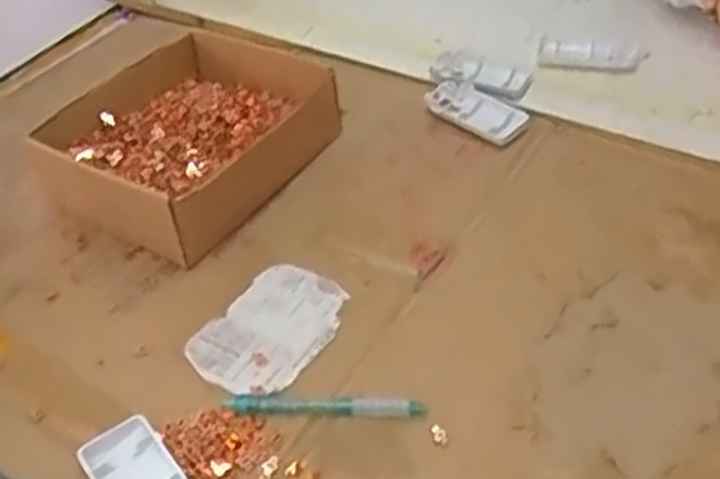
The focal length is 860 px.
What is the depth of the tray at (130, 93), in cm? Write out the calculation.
Opposite edges: (86, 222), (286, 51)
Real size across the line of sight ≈ 23.4 cm
Apparent size = √((286 - 86)² + (222 - 51)²) = 263 px
Depth = focal length × real size / apparent size = 860 × 23.4 / 263 = 76.5 cm
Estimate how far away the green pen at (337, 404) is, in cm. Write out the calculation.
Opposite edges: (223, 404), (425, 408)
Real size across the line of sight ≈ 13.1 cm
Apparent size = √((425 - 223)² + (408 - 404)²) = 202 px
Depth = focal length × real size / apparent size = 860 × 13.1 / 202 = 55.8 cm
